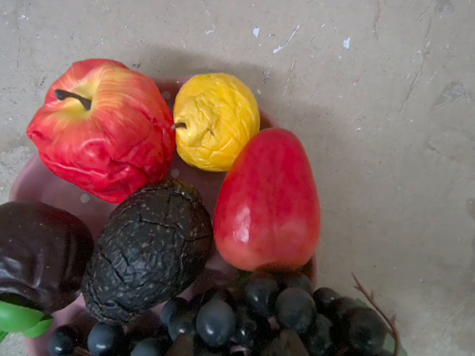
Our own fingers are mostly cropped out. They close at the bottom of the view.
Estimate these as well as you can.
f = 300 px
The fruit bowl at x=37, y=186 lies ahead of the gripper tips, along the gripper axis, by 11.4 centimeters.
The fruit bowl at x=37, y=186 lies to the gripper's left.
